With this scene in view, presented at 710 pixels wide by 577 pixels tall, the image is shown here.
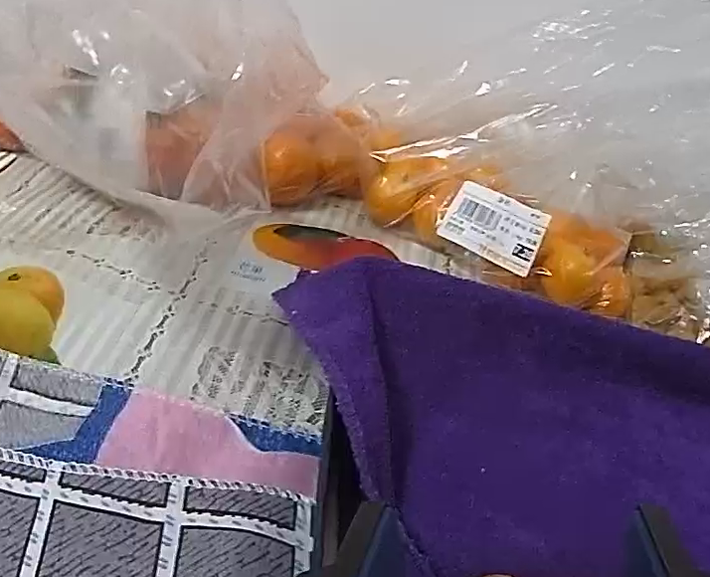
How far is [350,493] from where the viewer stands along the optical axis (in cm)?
17.4

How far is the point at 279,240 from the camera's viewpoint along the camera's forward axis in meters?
0.31

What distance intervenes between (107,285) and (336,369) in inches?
4.84

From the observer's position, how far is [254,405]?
221mm

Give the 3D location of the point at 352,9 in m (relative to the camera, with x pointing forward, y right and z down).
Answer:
(0.371, -0.010, -0.181)

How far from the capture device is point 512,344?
0.26 m

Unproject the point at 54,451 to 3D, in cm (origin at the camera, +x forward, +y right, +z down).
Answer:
(18.2, -10.3, 4.9)

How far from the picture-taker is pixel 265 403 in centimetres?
22.4

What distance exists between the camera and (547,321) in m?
0.26

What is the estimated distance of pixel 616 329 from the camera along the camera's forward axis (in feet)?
0.86

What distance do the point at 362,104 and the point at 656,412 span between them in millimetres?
252

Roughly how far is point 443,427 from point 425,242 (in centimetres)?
14.0

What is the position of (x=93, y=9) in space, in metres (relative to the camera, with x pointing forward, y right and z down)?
(0.201, -0.104, -0.105)

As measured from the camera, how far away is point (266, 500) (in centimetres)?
18.6

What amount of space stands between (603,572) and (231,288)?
19.2 centimetres

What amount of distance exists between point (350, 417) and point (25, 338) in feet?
0.45

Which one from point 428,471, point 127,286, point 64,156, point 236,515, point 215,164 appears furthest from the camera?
point 64,156

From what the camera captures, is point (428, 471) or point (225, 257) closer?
point (428, 471)

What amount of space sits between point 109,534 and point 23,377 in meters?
0.07

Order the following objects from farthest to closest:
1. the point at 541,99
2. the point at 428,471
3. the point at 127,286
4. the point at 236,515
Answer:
the point at 541,99 → the point at 127,286 → the point at 428,471 → the point at 236,515

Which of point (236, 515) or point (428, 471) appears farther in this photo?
point (428, 471)

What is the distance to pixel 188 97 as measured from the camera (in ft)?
0.72

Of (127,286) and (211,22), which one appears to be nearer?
(211,22)
